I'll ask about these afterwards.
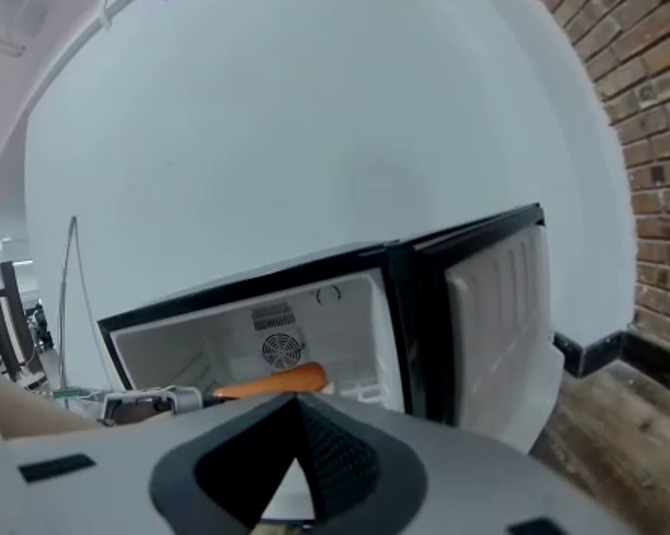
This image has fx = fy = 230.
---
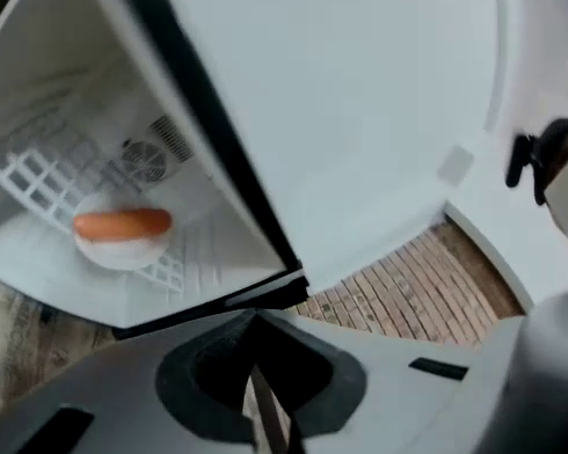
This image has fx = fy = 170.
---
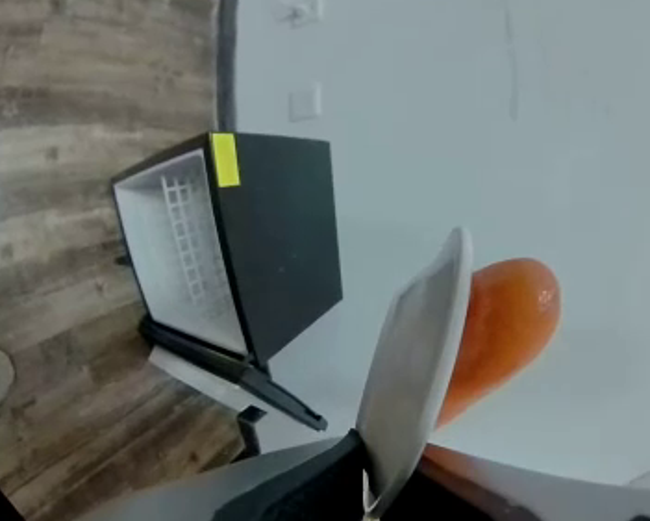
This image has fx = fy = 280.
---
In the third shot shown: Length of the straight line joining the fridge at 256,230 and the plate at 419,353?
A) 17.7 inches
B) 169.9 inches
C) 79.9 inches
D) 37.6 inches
A
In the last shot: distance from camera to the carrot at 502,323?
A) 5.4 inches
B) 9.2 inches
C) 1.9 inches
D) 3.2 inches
D
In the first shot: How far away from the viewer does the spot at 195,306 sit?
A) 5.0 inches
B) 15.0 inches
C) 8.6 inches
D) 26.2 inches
C
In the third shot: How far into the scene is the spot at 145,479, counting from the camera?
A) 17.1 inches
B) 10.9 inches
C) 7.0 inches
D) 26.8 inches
D
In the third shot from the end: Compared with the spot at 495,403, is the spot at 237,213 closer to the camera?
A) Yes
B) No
B
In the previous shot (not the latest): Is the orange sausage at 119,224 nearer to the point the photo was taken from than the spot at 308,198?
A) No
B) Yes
B
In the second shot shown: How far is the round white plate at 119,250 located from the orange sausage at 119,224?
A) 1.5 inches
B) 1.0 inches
A
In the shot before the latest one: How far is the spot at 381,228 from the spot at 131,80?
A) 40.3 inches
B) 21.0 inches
A
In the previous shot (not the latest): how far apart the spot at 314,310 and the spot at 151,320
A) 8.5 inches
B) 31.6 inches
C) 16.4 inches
B
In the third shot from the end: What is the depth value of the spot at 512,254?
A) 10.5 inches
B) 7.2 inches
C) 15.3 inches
A
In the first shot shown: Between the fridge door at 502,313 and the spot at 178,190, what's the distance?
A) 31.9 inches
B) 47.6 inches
A
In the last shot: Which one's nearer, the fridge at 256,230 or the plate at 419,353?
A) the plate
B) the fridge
A
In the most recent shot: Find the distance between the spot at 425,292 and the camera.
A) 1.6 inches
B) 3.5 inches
B
